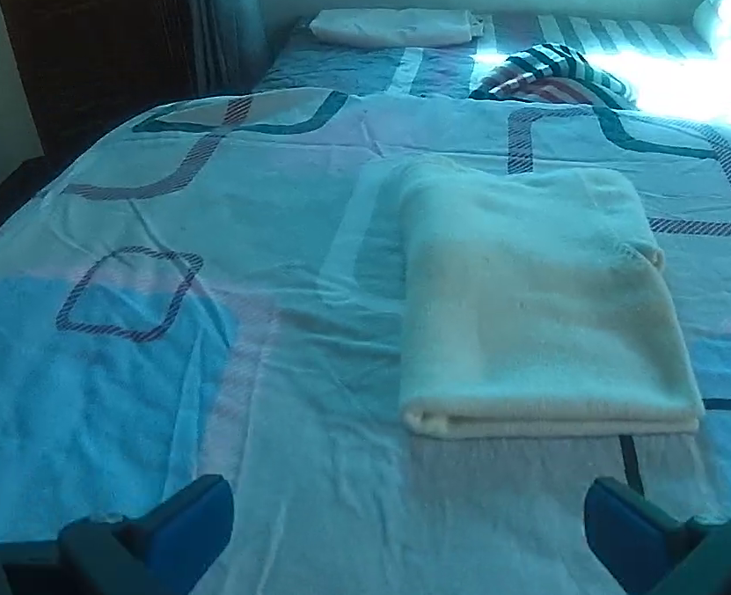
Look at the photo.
Estimate the real-world distance between the spot at 93,338 and the spot at 698,47. No need to be exact. -> Straight line: 1.93 metres.
Estimate the real-world distance between the spot at 431,10 and the spot at 320,539. No need to be exact. -> Straight line: 2.08 metres.
Estimate the real-world distance between the spot at 464,438 and the spot at 62,36. No need to be exact. -> Straight line: 2.56 metres.
From the camera, how far is the spot at 698,47? No need to be exact. -> Somewhere near 1.73 metres.
Does the spot at 62,36 appear closer to the camera than the spot at 464,438 in this picture? Reply YES or NO. -> NO
